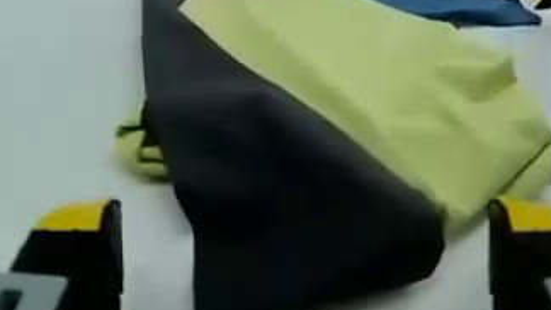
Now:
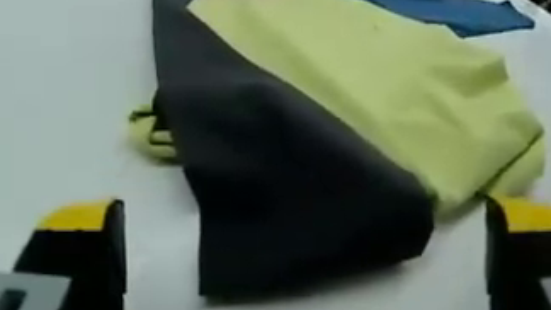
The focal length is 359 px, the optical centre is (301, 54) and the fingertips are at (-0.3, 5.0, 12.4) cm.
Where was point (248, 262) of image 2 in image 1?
[245, 288]
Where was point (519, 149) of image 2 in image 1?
[529, 156]
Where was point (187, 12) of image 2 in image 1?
[179, 14]
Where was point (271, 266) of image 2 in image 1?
[270, 293]
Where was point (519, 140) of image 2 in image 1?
[530, 148]
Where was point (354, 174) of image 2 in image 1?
[354, 188]
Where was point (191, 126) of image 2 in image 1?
[182, 141]
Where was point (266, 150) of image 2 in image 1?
[261, 166]
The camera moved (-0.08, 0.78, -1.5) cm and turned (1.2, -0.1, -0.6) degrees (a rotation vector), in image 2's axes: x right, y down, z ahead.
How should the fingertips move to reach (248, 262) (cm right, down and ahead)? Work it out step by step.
Same point in image 1: (245, 288)
Lens distortion: too large to triangulate
Depth ≈ 13.4 cm
Right of the camera ≈ -2.3 cm
Down from the camera ≈ 8.9 cm
From the fingertips = (right, down, depth) − fingertips = (-2.3, 8.9, 13.4) − (-0.3, 5.0, 12.4) = (-2.0, 3.9, 1.0) cm
Is that point where the fingertips would close? no
